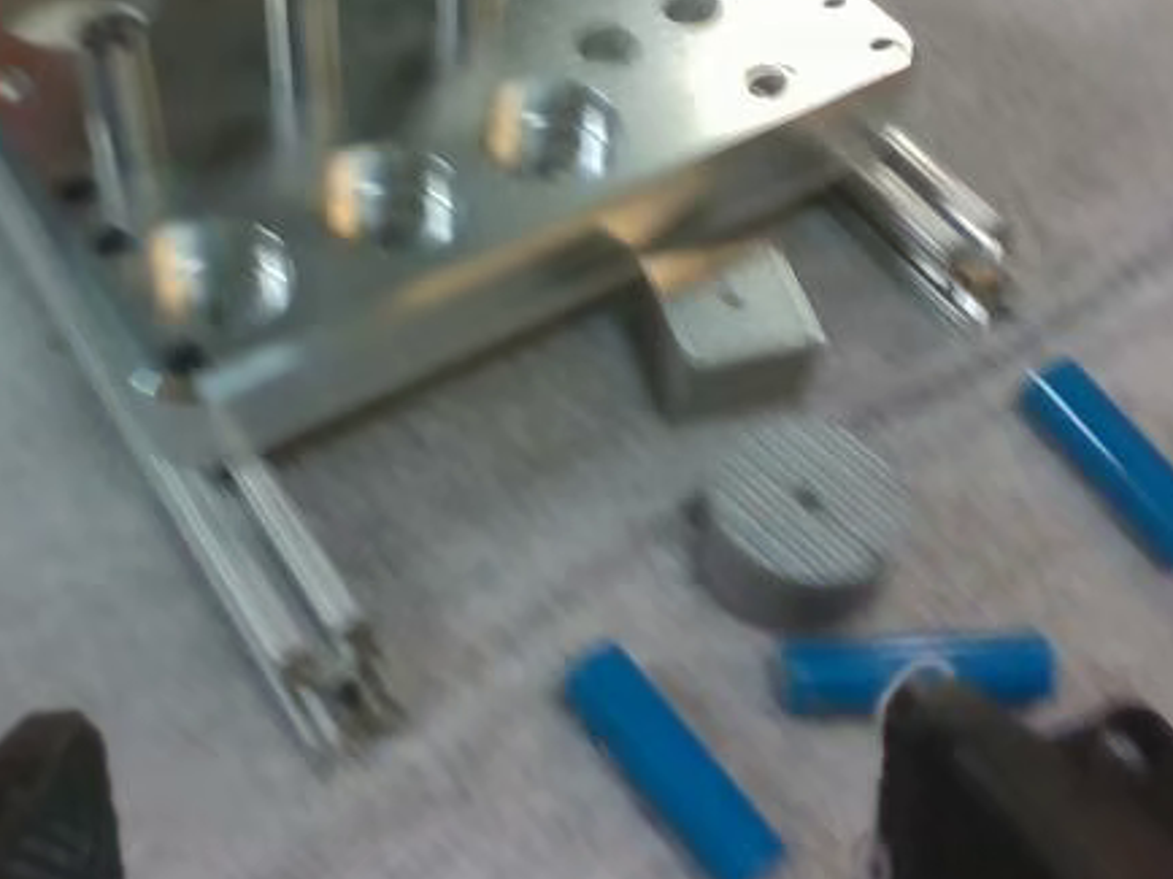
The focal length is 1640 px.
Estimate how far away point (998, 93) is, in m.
0.55
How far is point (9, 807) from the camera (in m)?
0.09
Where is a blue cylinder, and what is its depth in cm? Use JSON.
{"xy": [617, 701], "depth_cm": 39.4}
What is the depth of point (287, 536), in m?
0.41
